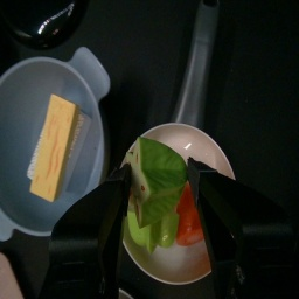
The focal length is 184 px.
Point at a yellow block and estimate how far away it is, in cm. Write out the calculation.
Location: (51, 146)
Endpoints: (39, 144), (67, 152)
Apparent span = √((67 − 39)² + (152 − 144)²) = 29 px
Physical span ≈ 2.7 cm
Depth = focal length × physical span ÷ apparent span = 184 × 2.7 ÷ 29 = 17.1 cm
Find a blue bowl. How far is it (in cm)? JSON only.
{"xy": [35, 99], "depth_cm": 18.3}
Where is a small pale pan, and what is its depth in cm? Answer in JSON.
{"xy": [211, 152], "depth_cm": 17.4}
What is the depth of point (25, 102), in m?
0.178
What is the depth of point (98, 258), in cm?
7.1
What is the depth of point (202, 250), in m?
0.180
